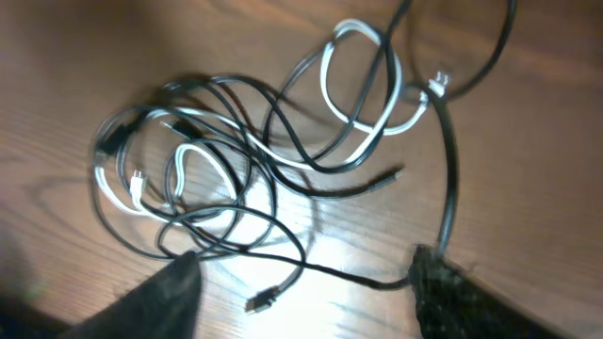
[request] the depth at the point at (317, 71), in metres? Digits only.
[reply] 0.254
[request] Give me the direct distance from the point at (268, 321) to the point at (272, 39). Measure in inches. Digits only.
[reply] 10.7
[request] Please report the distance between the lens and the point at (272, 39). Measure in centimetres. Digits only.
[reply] 25.5
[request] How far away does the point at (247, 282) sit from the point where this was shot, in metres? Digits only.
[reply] 0.306
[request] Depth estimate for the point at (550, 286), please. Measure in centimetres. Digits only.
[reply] 25.7
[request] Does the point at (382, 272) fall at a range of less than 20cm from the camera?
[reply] nope
